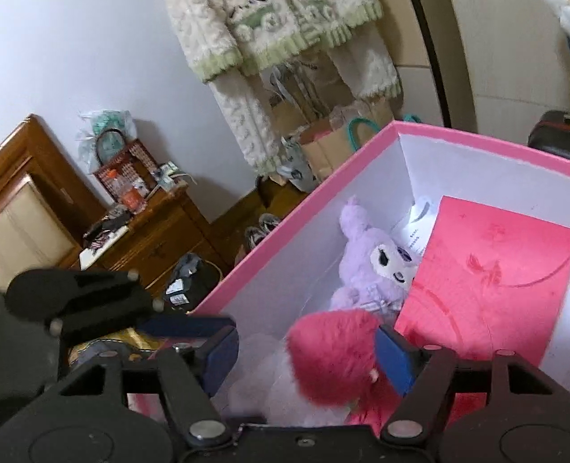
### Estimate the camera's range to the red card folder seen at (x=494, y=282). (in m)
Maybe 0.154 m.

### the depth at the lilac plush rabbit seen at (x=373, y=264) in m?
The lilac plush rabbit seen at (x=373, y=264) sits about 0.230 m away.

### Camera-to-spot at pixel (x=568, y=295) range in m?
I'd estimate 0.192 m.

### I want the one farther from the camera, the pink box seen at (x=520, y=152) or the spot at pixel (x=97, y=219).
It's the spot at pixel (x=97, y=219).

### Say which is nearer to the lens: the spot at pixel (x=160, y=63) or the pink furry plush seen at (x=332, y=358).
The pink furry plush seen at (x=332, y=358) is closer to the camera.

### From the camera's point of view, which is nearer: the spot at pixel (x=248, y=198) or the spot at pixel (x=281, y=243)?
The spot at pixel (x=281, y=243), by the look of it.

